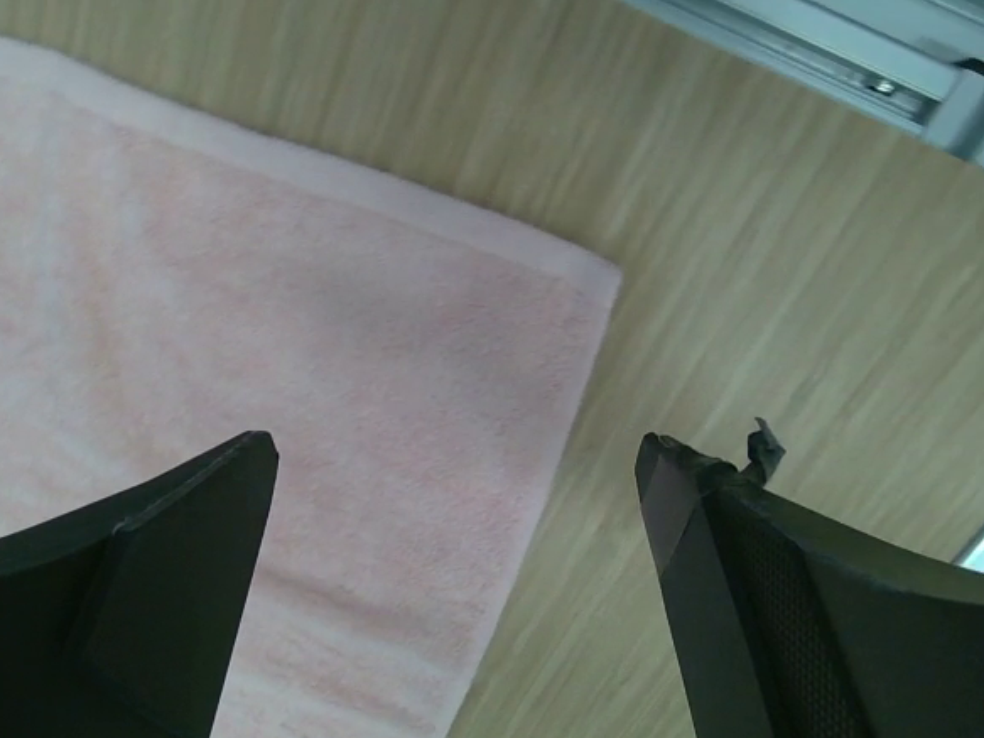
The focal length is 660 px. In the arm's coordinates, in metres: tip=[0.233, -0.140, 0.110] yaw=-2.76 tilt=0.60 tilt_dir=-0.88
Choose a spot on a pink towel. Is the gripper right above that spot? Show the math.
Pink towel: at (156, 281)
Where the gripper would land: (511, 343)
Error right in the image ≈ -0.141 m
Error up in the image ≈ 0.018 m
Image right, in the arm's axes = (cos(yaw), sin(yaw)) = (cos(-2.76), sin(-2.76)) = (-0.928, -0.372)
Image up, in the arm's axes = (-sin(yaw), cos(yaw)) = (0.372, -0.928)
Move = error right × image right + error up × image up = -0.141 × (-0.928, -0.372) + 0.018 × (0.372, -0.928) = (0.138, 0.036) m
Goal = tip + move = (0.233, -0.140) + (0.138, 0.036) = (0.371, -0.104) m
Distance to move = √(0.138² + 0.036²) = 0.143 m
Lined up (within 0.02 m)? 0.143 ≥ 0.02, so no
